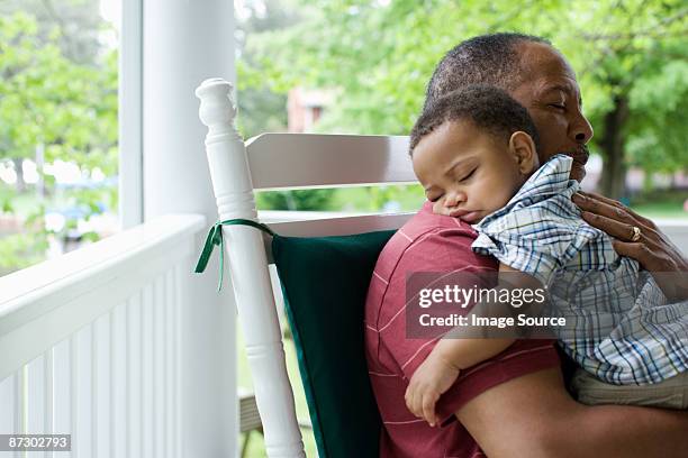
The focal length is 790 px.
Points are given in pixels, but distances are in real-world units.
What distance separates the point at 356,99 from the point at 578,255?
6.39m

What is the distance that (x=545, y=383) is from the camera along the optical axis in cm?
90

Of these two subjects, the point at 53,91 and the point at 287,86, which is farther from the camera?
the point at 287,86

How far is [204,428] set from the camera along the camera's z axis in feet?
6.82

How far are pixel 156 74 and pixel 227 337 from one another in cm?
71

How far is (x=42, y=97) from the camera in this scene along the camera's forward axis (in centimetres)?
368

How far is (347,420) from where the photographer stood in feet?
3.61

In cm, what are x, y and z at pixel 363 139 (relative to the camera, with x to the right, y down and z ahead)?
(4, -16, 142)

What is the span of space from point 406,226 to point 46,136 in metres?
3.01

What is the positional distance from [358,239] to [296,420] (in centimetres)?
30

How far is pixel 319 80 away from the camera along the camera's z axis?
691 cm

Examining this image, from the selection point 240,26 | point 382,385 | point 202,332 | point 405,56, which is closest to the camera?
point 382,385

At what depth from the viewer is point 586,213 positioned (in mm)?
1092

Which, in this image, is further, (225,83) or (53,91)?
(53,91)

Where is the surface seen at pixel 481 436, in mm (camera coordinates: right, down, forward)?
(158, 238, 905)

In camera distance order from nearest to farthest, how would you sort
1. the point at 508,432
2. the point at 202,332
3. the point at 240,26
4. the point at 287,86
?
1. the point at 508,432
2. the point at 202,332
3. the point at 287,86
4. the point at 240,26

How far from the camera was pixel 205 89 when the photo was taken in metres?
1.10

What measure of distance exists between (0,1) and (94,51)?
2.33ft

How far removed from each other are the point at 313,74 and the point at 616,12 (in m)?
2.44

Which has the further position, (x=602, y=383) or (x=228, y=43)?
(x=228, y=43)

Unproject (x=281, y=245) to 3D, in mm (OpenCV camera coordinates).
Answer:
(-89, 23, 1124)

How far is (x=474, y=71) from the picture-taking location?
1193mm

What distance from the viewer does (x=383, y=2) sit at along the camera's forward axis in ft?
22.4
